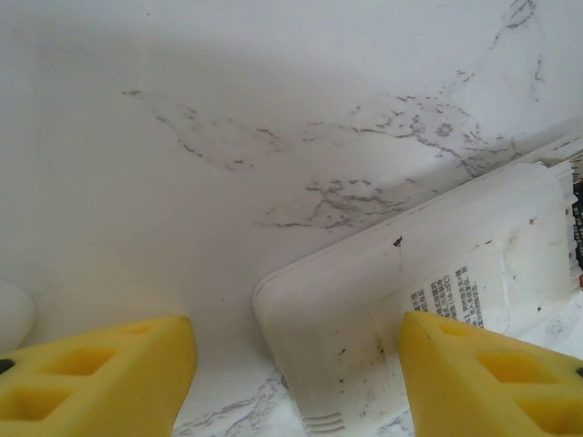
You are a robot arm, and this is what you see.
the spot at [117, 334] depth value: 7.5 centimeters.
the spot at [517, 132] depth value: 11.7 centimeters.
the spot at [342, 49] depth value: 9.1 centimeters.
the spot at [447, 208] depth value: 9.5 centimeters.
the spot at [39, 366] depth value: 6.4 centimeters.
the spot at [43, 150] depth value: 7.2 centimeters.
